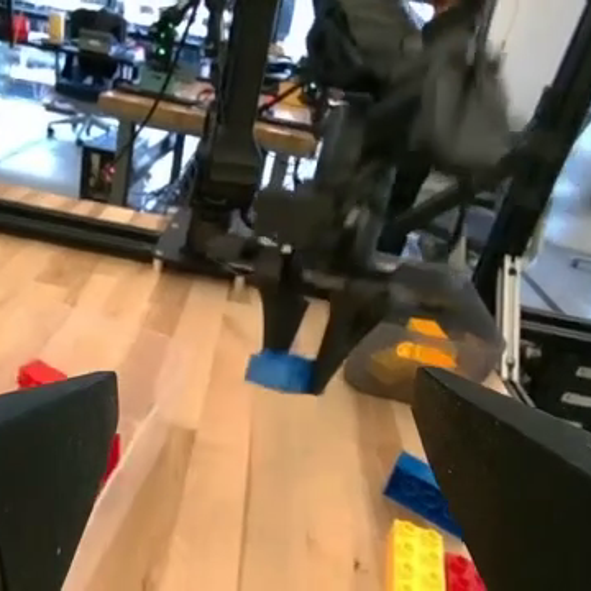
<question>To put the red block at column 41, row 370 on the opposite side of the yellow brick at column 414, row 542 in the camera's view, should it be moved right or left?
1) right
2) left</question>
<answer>1)</answer>
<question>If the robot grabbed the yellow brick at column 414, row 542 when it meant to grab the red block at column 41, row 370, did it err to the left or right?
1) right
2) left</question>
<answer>1)</answer>
